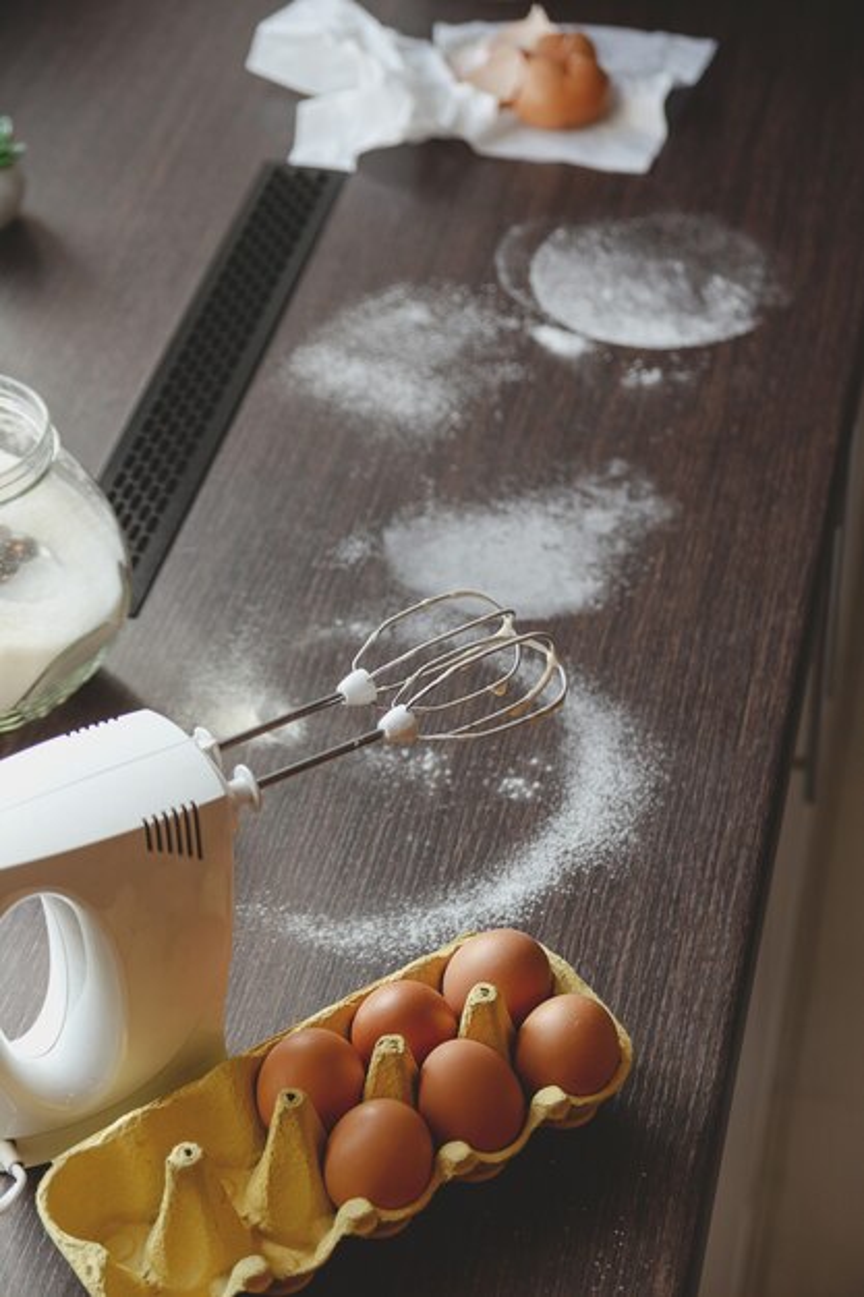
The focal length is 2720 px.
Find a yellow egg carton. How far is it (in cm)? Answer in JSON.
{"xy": [257, 1177], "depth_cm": 101.5}
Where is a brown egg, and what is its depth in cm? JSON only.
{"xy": [380, 1155], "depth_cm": 100.6}
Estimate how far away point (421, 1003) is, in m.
1.046
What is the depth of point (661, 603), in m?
1.317
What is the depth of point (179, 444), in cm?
140.9
